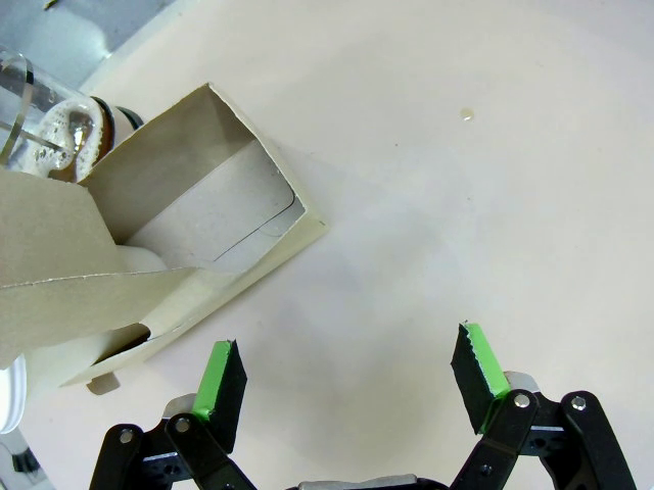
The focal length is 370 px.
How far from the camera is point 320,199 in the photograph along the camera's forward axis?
24.6 centimetres

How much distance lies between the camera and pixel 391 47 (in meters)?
0.246

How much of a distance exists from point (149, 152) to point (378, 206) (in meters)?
0.148

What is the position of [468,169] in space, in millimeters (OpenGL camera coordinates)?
(95, 54, -232)

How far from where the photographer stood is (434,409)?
22.4 cm

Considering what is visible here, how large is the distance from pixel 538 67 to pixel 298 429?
32.0 centimetres

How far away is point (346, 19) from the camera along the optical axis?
25.3 centimetres

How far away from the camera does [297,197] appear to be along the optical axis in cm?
24.1

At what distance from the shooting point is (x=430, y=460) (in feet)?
0.725

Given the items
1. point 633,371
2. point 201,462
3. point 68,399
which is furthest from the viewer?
point 68,399

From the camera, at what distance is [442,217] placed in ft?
0.763

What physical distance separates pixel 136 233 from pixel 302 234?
145 mm

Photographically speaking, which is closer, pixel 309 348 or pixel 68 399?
pixel 309 348

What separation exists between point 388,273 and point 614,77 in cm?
25.6

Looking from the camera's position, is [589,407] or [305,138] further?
[305,138]

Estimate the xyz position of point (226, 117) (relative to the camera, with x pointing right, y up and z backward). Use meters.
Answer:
(-0.061, 0.080, -0.209)

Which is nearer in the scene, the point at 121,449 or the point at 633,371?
the point at 121,449

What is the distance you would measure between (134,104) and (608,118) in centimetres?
39.3

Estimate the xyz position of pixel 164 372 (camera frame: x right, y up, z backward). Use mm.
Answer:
(-124, -93, -254)

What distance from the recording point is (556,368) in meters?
0.213

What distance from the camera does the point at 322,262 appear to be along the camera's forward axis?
0.242m

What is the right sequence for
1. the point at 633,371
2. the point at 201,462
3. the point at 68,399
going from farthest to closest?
the point at 68,399, the point at 633,371, the point at 201,462

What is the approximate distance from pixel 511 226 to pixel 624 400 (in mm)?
170
